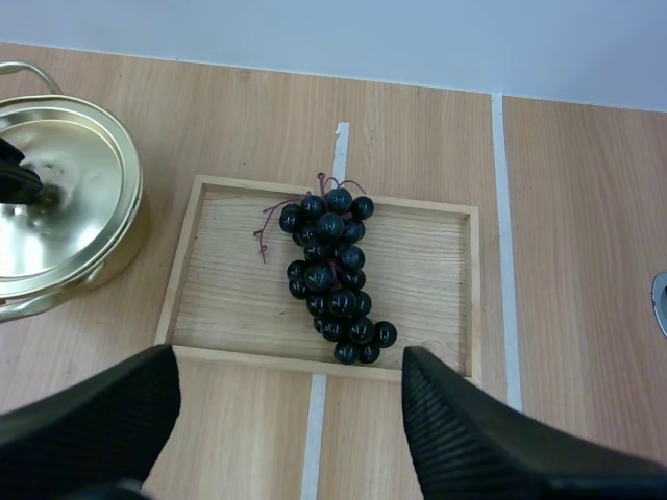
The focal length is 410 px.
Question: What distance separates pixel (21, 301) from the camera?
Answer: The depth is 26.0 centimeters.

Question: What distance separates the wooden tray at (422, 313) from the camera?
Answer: The depth is 35.0 centimeters.

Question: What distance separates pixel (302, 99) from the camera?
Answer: The depth is 42.7 centimeters.

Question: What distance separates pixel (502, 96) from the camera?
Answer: The depth is 43.8 centimeters.

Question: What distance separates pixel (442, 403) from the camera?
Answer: The depth is 8.4 centimeters.

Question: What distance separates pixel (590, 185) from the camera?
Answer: The depth is 40.6 centimeters.

